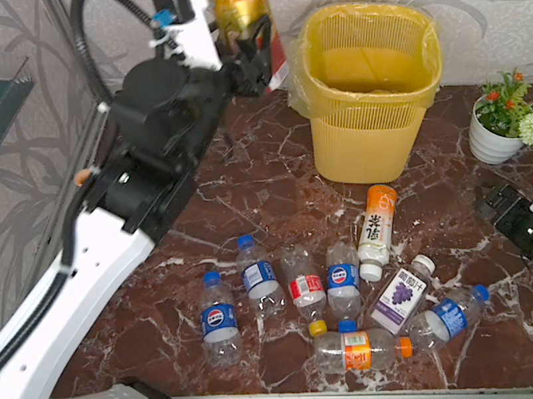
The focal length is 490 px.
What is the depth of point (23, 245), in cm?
96.8
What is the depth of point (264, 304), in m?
0.834
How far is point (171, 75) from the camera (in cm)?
44.9
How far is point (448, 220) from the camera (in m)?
0.997
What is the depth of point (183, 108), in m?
0.449
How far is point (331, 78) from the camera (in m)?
1.075
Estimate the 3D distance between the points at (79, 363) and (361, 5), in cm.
81.5
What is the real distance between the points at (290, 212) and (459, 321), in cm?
38.2
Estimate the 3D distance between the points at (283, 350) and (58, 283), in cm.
51.7
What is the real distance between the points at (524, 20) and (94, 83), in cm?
100.7
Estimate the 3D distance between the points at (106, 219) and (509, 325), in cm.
72.8
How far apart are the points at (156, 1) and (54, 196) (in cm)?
77.0
